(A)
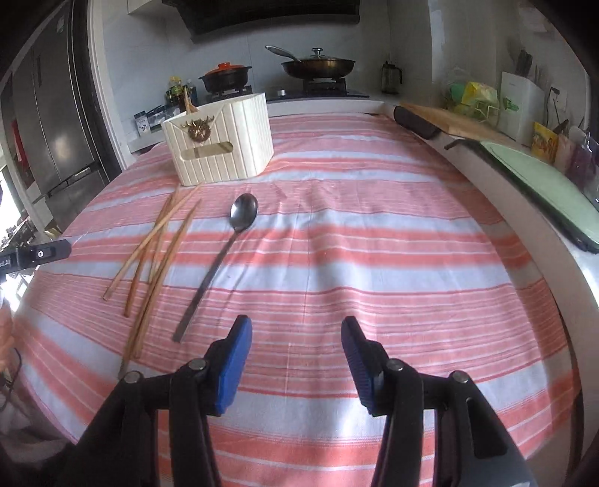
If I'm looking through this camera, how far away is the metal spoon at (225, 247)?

22.6 centimeters

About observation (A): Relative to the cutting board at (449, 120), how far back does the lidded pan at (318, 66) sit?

31.5 centimeters

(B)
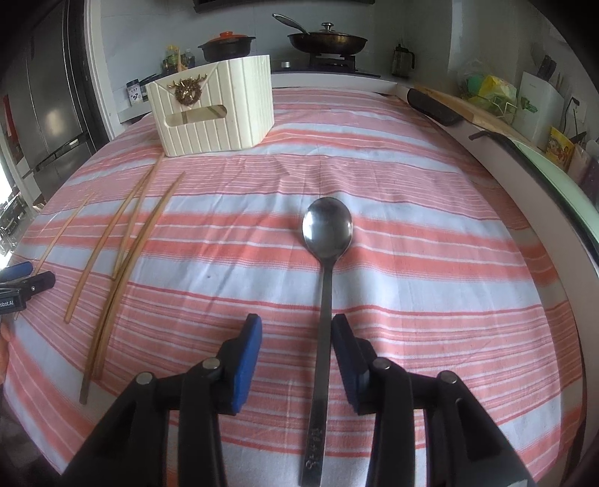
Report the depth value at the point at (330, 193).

19.5 centimeters

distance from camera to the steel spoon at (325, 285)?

13.8 centimeters

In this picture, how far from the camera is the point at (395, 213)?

17.9 centimeters

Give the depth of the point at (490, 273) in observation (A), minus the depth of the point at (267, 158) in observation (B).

-8.0 centimeters

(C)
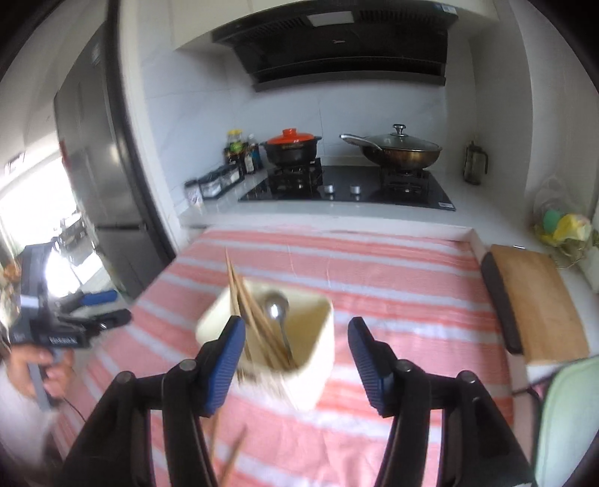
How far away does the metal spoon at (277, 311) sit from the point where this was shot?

32.5 centimeters

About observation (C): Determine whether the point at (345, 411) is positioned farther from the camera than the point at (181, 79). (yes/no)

no

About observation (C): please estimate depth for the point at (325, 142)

101.9 centimeters

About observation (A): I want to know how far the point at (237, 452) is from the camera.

9.5 centimeters

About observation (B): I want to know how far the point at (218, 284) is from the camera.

14.2 centimeters

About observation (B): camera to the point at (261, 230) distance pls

17.1 centimeters

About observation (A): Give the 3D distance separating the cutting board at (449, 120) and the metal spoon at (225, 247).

49.4 centimeters

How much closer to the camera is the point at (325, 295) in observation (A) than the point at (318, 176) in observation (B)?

4.1 centimeters

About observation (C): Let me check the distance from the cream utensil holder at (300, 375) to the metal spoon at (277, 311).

12.3 centimeters

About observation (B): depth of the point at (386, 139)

28.2 centimeters

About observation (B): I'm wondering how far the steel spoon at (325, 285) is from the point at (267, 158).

17.5 centimeters

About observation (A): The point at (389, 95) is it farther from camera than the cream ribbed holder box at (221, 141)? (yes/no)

yes

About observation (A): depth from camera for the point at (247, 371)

13.7 centimeters

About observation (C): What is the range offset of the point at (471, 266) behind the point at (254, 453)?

21.7 centimeters

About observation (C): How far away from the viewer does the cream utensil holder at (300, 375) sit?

21.3 centimeters

